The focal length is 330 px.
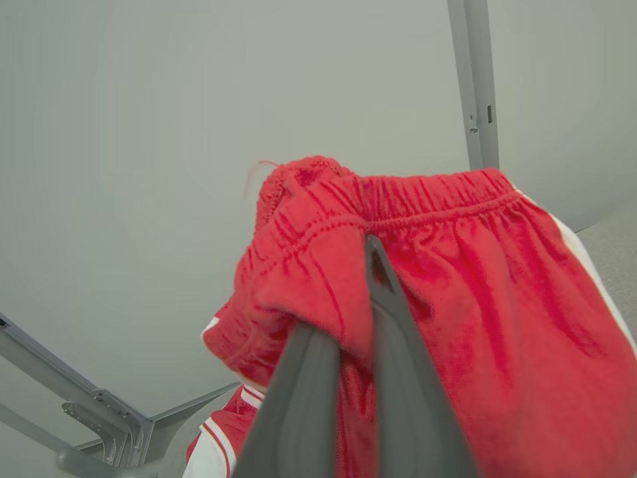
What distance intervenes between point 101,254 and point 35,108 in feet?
0.85

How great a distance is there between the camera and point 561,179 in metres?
0.66

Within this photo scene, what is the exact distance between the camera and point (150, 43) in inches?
17.91

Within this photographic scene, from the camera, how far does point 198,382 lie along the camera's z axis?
83.4 cm

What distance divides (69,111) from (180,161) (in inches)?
6.48

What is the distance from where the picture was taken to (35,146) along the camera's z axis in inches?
20.07

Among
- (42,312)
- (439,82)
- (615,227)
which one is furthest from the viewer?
(42,312)

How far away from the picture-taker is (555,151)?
623mm

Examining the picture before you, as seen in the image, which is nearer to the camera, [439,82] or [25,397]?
[439,82]

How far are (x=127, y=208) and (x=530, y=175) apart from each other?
785 mm

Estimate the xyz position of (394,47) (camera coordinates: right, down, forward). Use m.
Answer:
(0.119, -0.302, 0.489)

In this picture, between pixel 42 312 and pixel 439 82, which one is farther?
pixel 42 312

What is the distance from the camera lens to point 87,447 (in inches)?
27.28

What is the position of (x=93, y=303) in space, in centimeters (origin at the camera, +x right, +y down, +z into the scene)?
(-44.7, 12.8, 67.6)

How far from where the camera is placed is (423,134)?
56.8cm

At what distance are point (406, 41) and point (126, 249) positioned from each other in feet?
1.99

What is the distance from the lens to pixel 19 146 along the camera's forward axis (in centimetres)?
50.7
